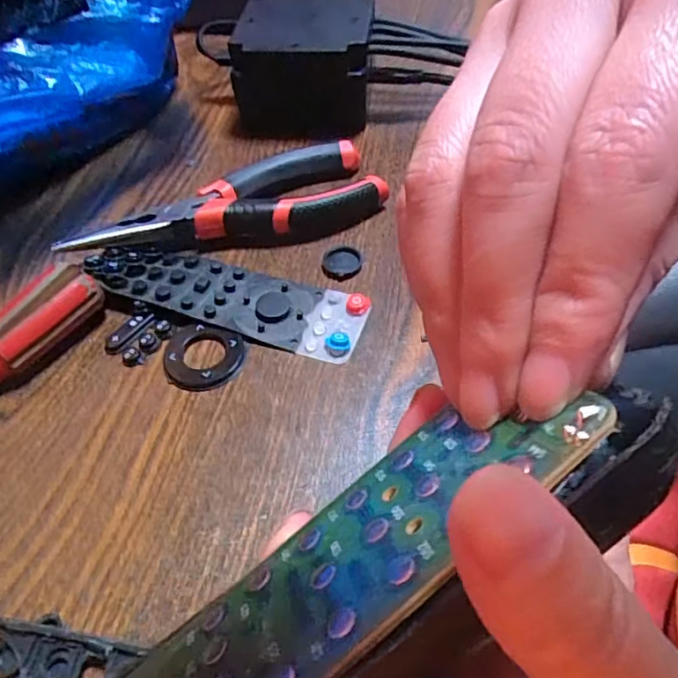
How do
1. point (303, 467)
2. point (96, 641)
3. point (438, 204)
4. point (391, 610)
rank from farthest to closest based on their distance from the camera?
point (303, 467)
point (96, 641)
point (438, 204)
point (391, 610)

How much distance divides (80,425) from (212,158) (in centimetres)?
17.2

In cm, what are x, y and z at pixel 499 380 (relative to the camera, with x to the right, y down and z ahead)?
(2.8, 0.7, 10.1)

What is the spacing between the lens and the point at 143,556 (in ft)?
0.632

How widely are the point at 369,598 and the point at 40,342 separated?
0.199 metres

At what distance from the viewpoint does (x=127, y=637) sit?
17.6 centimetres

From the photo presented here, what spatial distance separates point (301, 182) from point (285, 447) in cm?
15.2

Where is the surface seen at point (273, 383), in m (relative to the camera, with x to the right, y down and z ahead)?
(-0.027, 0.018, 0.233)

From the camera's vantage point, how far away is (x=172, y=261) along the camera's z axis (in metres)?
0.274

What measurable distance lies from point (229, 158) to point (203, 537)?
216mm

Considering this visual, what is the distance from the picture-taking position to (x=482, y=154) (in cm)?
9.4

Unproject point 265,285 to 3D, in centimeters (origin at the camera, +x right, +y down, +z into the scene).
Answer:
(-3.4, -2.4, 26.3)

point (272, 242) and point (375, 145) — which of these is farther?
point (375, 145)

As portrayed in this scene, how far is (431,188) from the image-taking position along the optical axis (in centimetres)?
10.5

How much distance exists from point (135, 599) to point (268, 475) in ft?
0.189

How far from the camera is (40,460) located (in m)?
0.217

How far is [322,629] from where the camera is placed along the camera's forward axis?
90 mm

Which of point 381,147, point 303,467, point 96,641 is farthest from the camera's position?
point 381,147

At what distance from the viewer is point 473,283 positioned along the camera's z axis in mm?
98

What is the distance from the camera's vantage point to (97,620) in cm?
18.0

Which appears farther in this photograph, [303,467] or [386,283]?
[386,283]

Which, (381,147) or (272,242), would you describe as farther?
(381,147)

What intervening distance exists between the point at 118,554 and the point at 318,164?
207mm
